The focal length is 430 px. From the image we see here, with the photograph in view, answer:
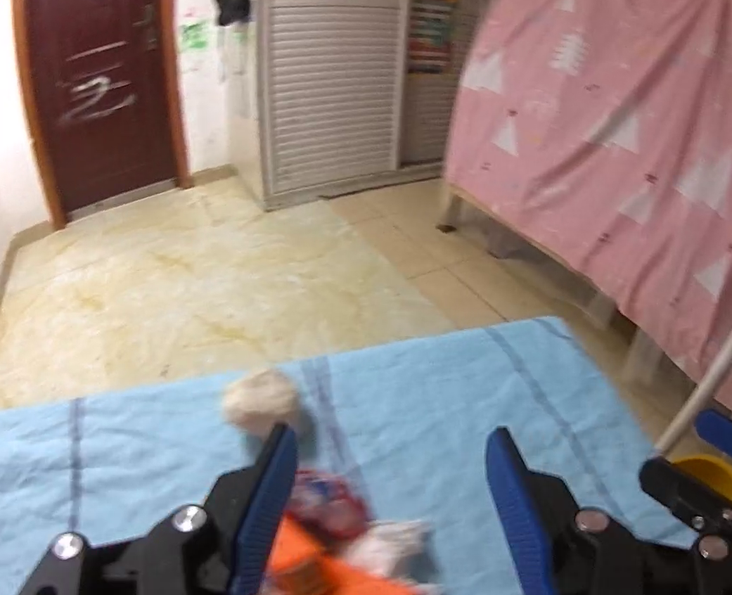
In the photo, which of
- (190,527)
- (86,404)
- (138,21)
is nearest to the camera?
(190,527)

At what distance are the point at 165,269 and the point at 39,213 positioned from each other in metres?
1.141

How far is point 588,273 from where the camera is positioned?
136.6 cm

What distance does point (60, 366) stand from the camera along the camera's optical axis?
1.293m

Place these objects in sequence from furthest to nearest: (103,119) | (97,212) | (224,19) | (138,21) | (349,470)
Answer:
(97,212) > (103,119) > (138,21) > (224,19) > (349,470)

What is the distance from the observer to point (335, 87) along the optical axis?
195.3 centimetres

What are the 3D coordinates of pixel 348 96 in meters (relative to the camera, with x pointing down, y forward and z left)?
(-1.008, 2.013, 0.097)

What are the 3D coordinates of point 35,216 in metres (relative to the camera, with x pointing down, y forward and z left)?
(-0.527, 1.984, 1.955)

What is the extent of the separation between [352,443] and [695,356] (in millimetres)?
1272

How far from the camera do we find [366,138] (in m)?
2.213

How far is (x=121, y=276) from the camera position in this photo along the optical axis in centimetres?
172.2

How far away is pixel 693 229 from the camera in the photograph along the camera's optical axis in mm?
1030

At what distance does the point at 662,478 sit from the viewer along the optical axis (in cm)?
14.0

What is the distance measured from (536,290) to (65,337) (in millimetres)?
1931

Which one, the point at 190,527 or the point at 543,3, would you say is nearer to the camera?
the point at 190,527

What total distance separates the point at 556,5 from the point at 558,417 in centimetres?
159.5

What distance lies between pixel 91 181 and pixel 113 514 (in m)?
2.505

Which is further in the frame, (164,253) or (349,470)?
(164,253)

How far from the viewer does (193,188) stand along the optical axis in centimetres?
241.8

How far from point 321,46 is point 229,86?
0.594 meters

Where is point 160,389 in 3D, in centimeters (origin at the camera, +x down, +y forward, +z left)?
(7.0, 31.6, 16.6)

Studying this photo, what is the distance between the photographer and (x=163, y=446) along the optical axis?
27.5cm

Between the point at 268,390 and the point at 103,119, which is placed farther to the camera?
the point at 103,119
